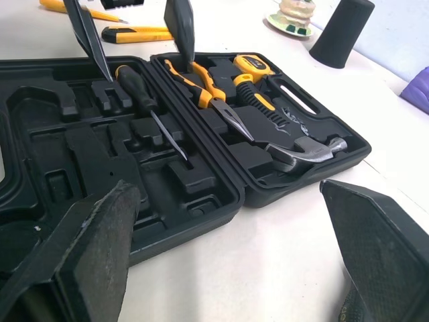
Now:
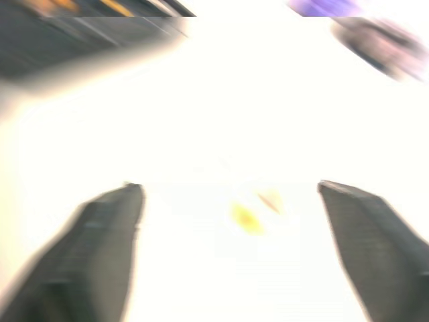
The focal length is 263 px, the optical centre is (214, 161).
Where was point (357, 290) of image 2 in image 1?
on the gripper
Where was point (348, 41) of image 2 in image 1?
out of view
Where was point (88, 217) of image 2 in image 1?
on the gripper
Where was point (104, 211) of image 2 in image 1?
on the gripper
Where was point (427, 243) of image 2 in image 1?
on the gripper
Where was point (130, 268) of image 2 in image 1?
on the gripper
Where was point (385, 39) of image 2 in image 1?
out of view
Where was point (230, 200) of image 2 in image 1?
out of view
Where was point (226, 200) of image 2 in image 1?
out of view
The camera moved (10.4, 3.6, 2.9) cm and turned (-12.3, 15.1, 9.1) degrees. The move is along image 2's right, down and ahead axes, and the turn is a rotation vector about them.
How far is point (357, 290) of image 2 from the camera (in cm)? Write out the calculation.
In image 1: it moves with the camera, so can't triangulate
Depth by eye ≈ 7.6 cm
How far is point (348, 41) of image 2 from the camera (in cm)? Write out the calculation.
In image 1: out of view, so can't triangulate
Depth by eye ≈ 51.3 cm
